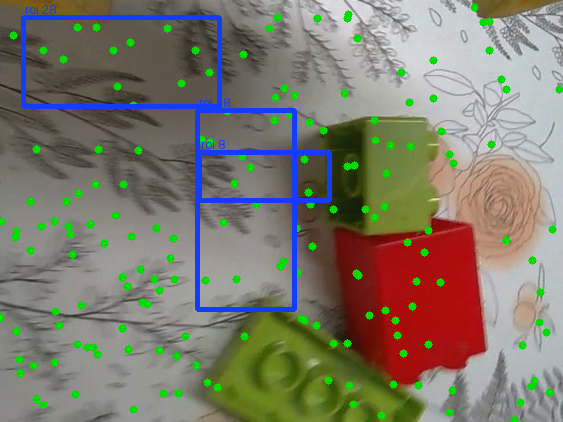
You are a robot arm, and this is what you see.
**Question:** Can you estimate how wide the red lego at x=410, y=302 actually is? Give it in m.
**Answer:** 0.042 m.

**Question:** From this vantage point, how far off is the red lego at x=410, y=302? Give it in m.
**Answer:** 0.122 m.

